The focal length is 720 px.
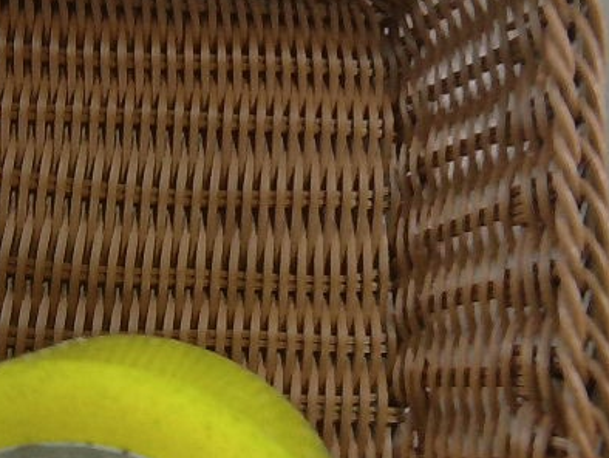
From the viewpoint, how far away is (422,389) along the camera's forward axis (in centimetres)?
21.7

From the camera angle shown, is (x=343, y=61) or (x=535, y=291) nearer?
(x=535, y=291)

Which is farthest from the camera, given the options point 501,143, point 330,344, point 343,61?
point 343,61

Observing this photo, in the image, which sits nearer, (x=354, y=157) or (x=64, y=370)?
(x=64, y=370)

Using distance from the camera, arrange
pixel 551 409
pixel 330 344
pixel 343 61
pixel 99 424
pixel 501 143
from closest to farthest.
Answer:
1. pixel 99 424
2. pixel 551 409
3. pixel 501 143
4. pixel 330 344
5. pixel 343 61

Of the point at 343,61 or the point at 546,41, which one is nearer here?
the point at 546,41

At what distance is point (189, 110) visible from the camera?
0.234 meters

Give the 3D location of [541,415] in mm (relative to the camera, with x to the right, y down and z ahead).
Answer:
(58, 45, 181)

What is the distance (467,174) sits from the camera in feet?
0.701

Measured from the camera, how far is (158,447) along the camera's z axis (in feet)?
0.406

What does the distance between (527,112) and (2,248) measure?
15.7 cm

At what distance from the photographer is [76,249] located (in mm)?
218

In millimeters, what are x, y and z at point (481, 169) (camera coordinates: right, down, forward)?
(51, -17, 210)

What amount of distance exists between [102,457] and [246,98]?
0.456 feet

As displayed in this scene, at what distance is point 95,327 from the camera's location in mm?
215

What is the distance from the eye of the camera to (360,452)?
0.220 m

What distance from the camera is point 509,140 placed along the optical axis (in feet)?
0.661

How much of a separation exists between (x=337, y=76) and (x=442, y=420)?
0.115 meters

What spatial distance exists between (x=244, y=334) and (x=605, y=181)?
11.1 cm

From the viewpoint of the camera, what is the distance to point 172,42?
23.6 centimetres

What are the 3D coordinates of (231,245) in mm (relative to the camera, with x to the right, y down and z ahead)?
(-23, 5, 226)

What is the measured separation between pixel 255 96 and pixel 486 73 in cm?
7.4

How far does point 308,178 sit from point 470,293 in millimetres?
65
